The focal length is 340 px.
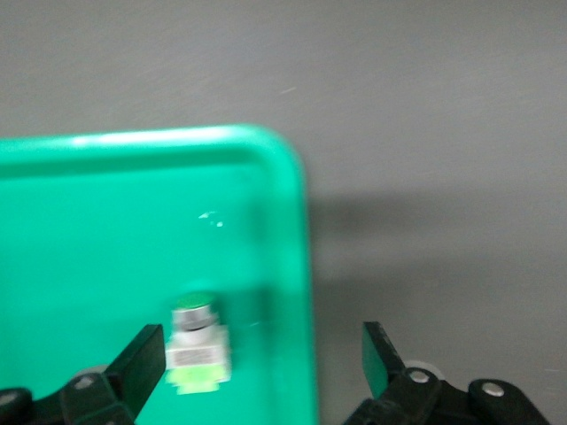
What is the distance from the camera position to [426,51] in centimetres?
23.1

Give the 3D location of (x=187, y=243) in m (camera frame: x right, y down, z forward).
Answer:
(-0.070, 0.019, 0.245)

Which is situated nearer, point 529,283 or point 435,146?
point 435,146

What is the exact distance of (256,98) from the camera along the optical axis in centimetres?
23.1

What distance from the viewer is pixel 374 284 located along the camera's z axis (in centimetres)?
25.9

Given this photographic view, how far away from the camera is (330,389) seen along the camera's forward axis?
272 millimetres

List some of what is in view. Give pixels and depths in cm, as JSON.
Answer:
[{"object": "green-tipped grey button", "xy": [197, 341], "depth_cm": 22.9}, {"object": "tray", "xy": [132, 221], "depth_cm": 24.0}]

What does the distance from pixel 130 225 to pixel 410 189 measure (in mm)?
201

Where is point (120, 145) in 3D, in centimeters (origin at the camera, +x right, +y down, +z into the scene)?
(-10.0, -4.3, 20.6)

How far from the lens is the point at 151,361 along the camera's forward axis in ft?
0.451

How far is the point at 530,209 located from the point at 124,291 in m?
0.306

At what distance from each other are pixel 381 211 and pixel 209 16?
17.5 cm

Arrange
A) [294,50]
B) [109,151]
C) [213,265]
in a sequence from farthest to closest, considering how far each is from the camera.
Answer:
[213,265] > [294,50] > [109,151]

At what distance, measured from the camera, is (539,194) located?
0.253 metres

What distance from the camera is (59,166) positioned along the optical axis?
0.721ft

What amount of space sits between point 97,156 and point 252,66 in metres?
0.113

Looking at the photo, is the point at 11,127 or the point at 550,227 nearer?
the point at 11,127

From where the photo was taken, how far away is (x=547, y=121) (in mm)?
244
